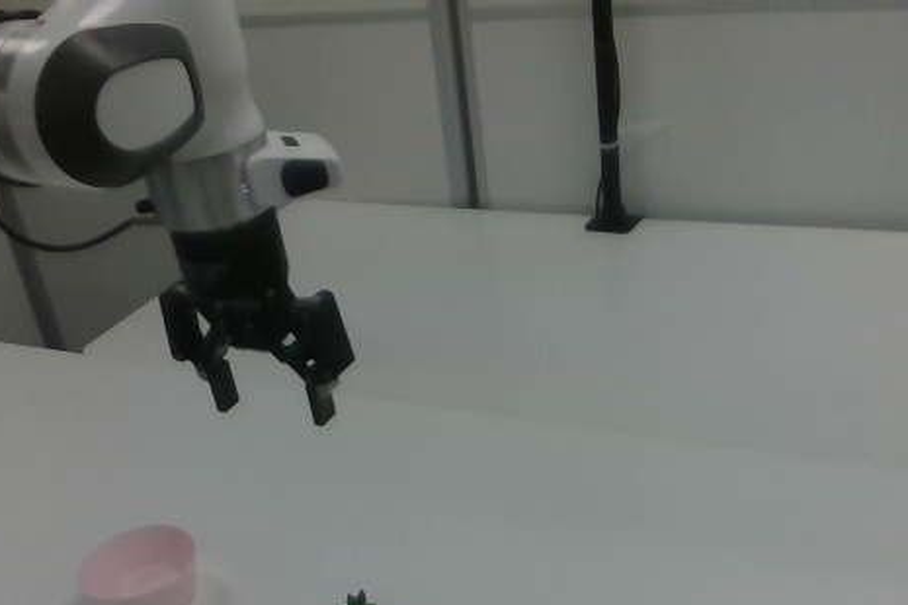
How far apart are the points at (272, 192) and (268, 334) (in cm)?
10.5
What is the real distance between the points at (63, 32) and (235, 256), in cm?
18.5
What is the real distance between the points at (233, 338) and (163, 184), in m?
0.14
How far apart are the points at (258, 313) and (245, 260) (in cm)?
5.0
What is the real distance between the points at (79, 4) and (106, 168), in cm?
9.4
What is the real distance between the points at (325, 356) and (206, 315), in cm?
10.2
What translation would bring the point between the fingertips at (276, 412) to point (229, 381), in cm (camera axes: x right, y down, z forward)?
-3.8, -2.5, 1.2
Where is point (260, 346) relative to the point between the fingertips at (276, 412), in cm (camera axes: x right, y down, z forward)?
-0.4, -4.6, -5.0
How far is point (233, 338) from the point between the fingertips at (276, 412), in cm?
7.2
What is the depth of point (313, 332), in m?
0.83
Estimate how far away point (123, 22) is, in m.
0.69
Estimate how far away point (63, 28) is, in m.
0.67
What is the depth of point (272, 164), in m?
0.78
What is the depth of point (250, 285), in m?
0.82
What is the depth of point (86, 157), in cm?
67.6
